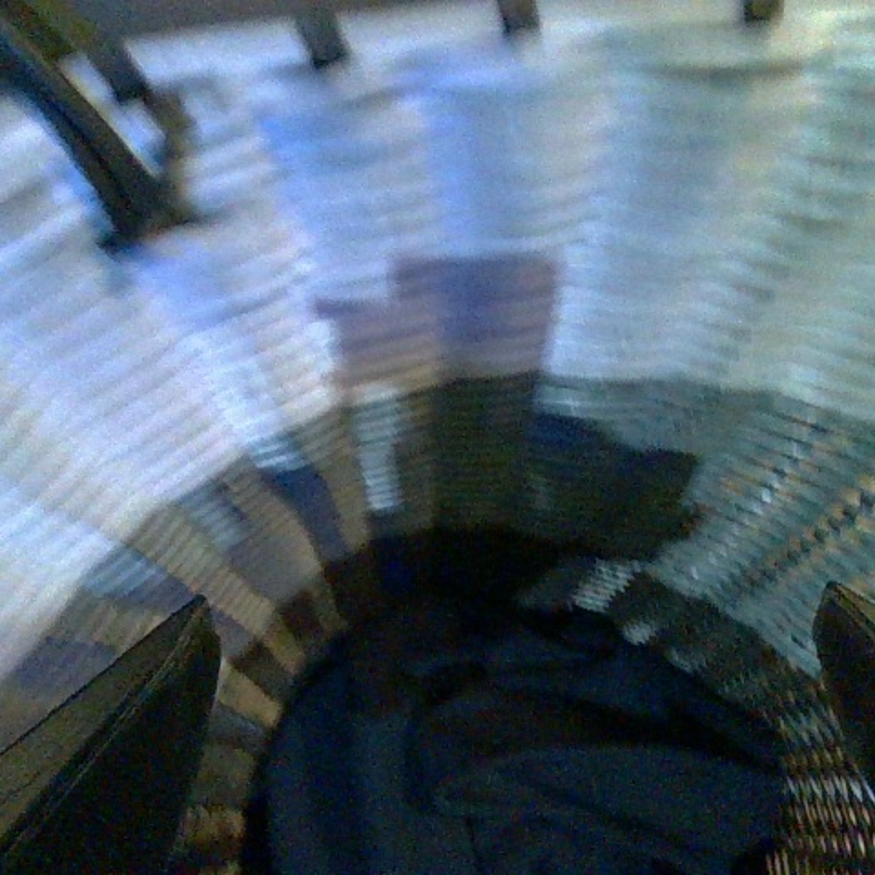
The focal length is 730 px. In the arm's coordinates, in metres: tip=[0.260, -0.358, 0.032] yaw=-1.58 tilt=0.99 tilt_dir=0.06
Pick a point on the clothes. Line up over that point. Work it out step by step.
Clothes: at (527, 766)
Spot straight below the gripper: (504, 745)
Offset right in the image ~ 0.010 m
Offset up in the image ~ -0.009 m
Image right, in the arm's axes = (cos(yaw), sin(yaw)) = (cos(-1.58), sin(-1.58)) = (-0.009, -1.000)
Image up, in the arm's axes = (-sin(yaw), cos(yaw)) = (1.000, -0.009)
Move = offset right * image right + offset up * image up = 0.010 * (-0.009, -1.000) + (-0.009) * (1.000, -0.009) = (-0.009, -0.010) m
Goal = tip + move = (0.260, -0.358) + (-0.009, -0.010) = (0.251, -0.368) m
Distance to move = sqrt((-0.009)**2 + (-0.010)**2) = 0.013 m
Lined up before moving (within 0.02 m)? 0.013 < 0.02, so yes
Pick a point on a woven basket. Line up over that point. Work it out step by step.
Woven basket: at (731, 367)
Spot straight below the gripper: (504, 745)
Offset right in the image ~ 0.084 m
Offset up in the image ~ 0.116 m
Image right, in the arm's axes = (cos(yaw), sin(yaw)) = (cos(-1.58), sin(-1.58)) = (-0.009, -1.000)
Image up, in the arm's axes = (-sin(yaw), cos(yaw)) = (1.000, -0.009)
Move = offset right * image right + offset up * image up = 0.084 * (-0.009, -1.000) + 0.116 * (1.000, -0.009) = (0.115, -0.085) m
Goal = tip + move = (0.260, -0.358) + (0.115, -0.085) = (0.375, -0.443) m
Distance to move = sqrt(0.115**2 + (-0.085)**2) = 0.143 m
Lined up before moving (within 0.02 m)? 0.143 >= 0.02, so no
